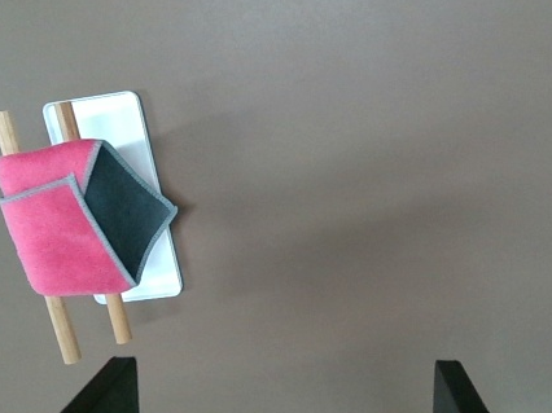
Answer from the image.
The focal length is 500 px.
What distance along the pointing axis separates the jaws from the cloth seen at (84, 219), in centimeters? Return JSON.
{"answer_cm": 28.6}
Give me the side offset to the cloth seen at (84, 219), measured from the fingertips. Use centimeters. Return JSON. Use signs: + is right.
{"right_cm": -20.2}
